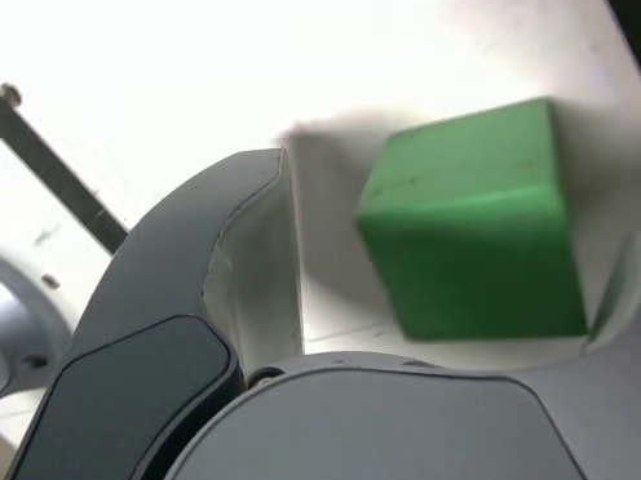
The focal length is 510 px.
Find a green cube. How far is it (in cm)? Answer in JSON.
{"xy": [463, 213], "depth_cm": 9.7}
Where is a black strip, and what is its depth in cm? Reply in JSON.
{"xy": [14, 132], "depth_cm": 19.2}
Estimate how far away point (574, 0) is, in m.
0.106
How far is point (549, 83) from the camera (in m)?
0.117
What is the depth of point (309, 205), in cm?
16.2
